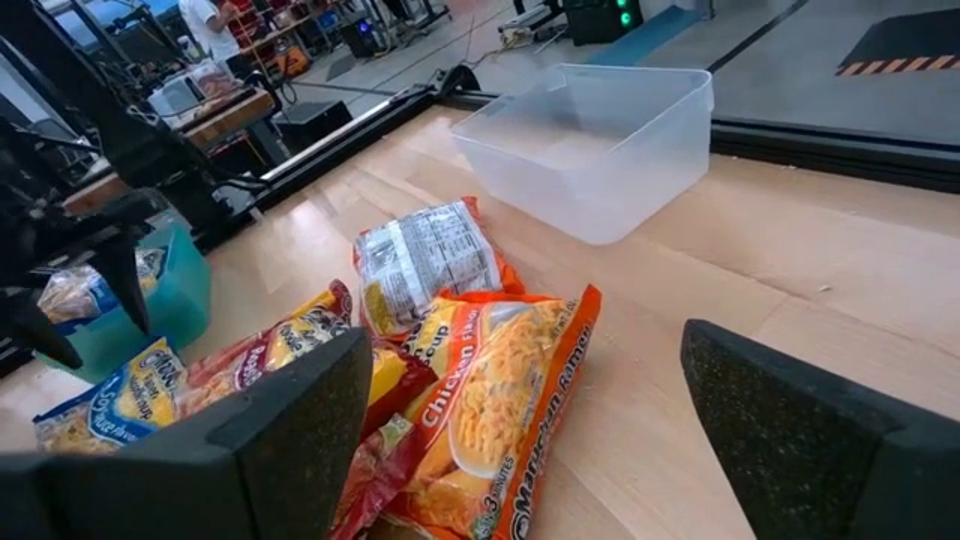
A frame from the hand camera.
The orange-red Maruchan packet seen at (501, 344) is located 126 millimetres from the end effector's fingertips.
In the gripper's forward direction, the gap from the tips to the red-and-yellow Maruchan packet seen at (428, 254) measures 223 millimetres.
With the gripper as reference, the red-and-yellow Maruchan packet seen at (428, 254) sits to the left.
